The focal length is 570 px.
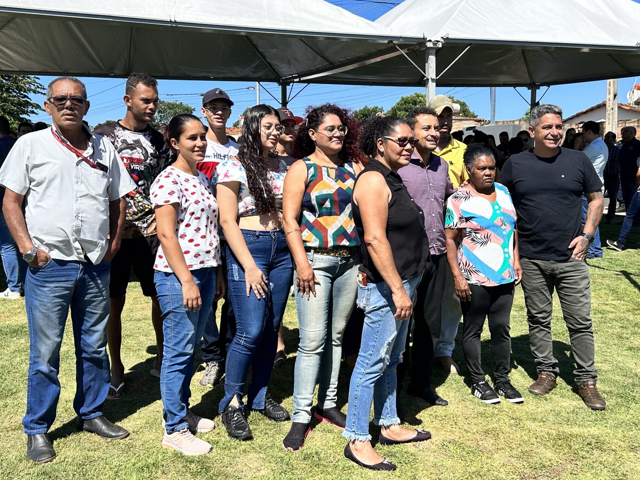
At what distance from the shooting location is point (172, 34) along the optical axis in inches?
375

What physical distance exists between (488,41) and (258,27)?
3019mm

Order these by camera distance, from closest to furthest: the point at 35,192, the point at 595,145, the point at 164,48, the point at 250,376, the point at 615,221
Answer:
the point at 35,192, the point at 250,376, the point at 595,145, the point at 164,48, the point at 615,221

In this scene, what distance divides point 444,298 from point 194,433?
194cm

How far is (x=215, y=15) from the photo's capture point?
6176 mm

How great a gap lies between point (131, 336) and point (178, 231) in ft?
8.57

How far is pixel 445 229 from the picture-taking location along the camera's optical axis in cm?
381

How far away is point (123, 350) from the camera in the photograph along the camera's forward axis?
5009 mm

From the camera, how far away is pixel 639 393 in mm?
3983

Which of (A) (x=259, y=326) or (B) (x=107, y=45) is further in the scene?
(B) (x=107, y=45)

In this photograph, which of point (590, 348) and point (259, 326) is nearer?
point (259, 326)

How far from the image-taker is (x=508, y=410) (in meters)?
3.77

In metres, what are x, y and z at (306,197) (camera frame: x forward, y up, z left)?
(3.08, 0.23, 0.07)

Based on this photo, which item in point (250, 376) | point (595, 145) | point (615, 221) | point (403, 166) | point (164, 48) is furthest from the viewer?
point (615, 221)

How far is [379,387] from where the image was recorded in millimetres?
3261

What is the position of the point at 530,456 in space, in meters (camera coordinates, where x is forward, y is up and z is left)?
(3.20, -1.19, -1.16)

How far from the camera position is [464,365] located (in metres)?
4.62

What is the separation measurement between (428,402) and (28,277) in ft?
8.52

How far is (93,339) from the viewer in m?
3.24

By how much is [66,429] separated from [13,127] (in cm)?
2891

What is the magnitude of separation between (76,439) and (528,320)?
3002mm

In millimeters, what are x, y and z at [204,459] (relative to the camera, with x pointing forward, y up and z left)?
(3171, -1194, 630)
